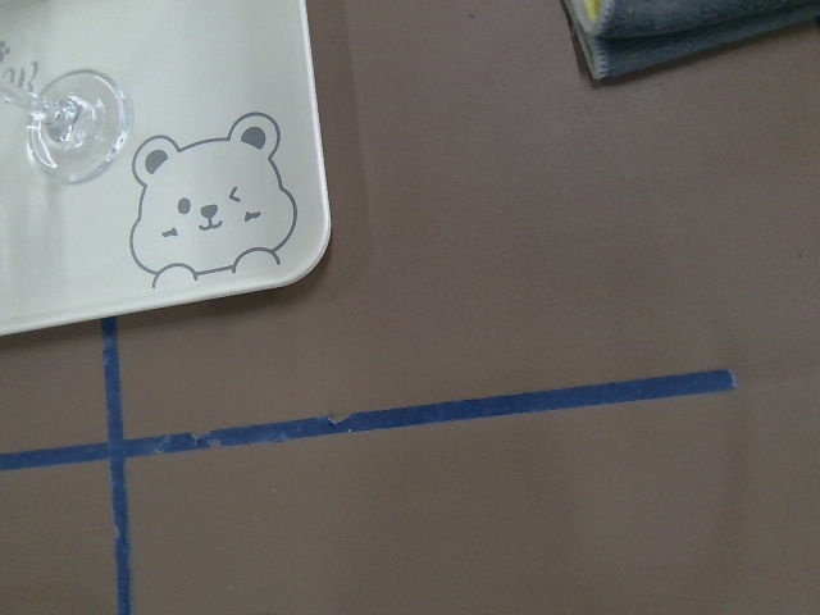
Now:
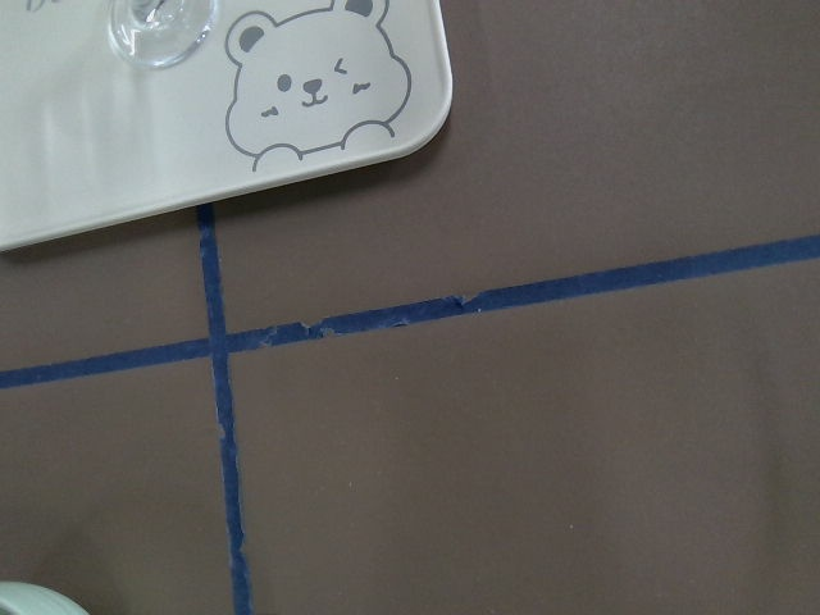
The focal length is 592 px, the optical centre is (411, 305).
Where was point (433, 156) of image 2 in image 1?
[314, 285]
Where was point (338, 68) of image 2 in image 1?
[233, 196]
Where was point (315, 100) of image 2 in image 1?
[211, 224]
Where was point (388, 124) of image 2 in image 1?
[275, 252]
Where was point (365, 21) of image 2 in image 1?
[259, 153]
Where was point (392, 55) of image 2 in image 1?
[281, 188]
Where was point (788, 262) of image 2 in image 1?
[617, 402]
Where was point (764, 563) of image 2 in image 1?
out of view
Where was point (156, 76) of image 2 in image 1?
[69, 190]
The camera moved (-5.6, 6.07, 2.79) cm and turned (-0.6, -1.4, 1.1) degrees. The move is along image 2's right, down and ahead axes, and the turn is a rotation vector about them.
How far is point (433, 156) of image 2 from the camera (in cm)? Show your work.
In image 1: (314, 285)
Lens distortion: small
Without the rotation = (314, 285) rotated by (0.6, 1.4, -1.1) degrees = (328, 281)
Disparity in y = 281 − 156 = 125 px
Pixels from centre = 281 − 305 = -24 px
Depth = (focal length × move down − pixels from centre × move ahead) ÷ disparity = (592 × 6.07 − (-24) × 2.79) ÷ 125 = (3593.44 − (-66.96)) ÷ 125 = 3660.4 ÷ 125 = 29.3 cm
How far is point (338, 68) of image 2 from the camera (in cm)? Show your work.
In image 1: (233, 196)
Lens distortion: small
Without the rotation = (233, 196) rotated by (0.6, 1.4, -1.1) degrees = (246, 194)
Disparity in y = 194 − 68 = 126 px
Pixels from centre = 194 − 305 = -111 px
Depth = (focal length × move down − pixels from centre × move ahead) ÷ disparity = (592 × 6.07 − (-111) × 2.79) ÷ 126 = (3593.44 − (-309.69)) ÷ 126 = 3903.13 ÷ 126 = 31.0 cm
